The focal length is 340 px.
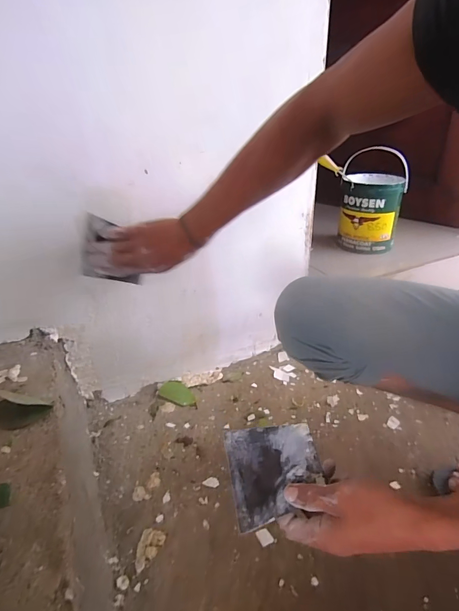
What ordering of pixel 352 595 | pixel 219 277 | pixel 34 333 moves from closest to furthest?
1. pixel 352 595
2. pixel 34 333
3. pixel 219 277

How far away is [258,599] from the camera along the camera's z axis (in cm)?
41.7

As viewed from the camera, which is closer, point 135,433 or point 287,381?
point 135,433

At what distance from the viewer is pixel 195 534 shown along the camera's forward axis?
48.0cm

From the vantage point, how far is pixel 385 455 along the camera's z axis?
1.924 ft

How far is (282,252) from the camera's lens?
0.72 m

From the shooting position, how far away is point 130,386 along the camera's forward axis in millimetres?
687

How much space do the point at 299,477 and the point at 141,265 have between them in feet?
1.12

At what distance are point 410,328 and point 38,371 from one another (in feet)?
1.66

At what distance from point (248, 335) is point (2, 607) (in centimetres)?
55.6

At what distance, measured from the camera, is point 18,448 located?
0.40 meters

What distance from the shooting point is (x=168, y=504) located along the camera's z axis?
51.7 cm

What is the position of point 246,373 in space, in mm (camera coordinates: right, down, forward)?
(40, 149, 766)

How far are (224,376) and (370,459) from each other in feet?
1.05

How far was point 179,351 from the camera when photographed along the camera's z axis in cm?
71.4

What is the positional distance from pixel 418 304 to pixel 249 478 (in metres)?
0.28

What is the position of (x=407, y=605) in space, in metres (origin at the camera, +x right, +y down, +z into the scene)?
(0.212, 0.355, 0.418)

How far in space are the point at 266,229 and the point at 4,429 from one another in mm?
516

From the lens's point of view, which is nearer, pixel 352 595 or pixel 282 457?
pixel 282 457

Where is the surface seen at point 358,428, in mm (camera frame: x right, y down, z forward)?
(239, 226, 637)

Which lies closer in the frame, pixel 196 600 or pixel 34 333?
pixel 196 600

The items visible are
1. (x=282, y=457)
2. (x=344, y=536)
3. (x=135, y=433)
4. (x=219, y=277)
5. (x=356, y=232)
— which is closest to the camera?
(x=344, y=536)

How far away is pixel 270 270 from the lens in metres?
0.73
